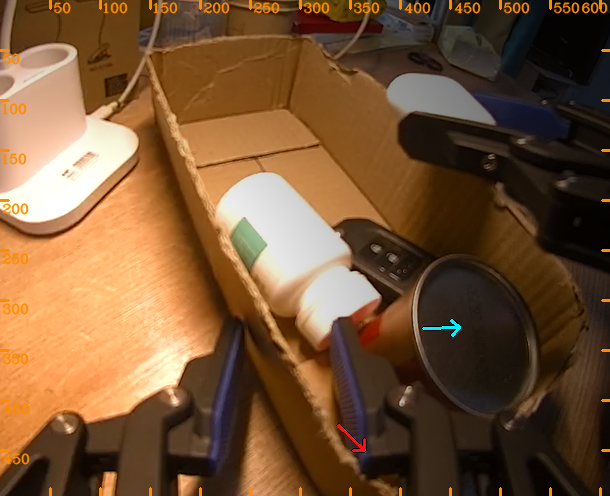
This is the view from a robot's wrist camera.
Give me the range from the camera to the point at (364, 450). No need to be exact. About 70 mm.
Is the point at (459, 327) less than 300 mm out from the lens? Yep.
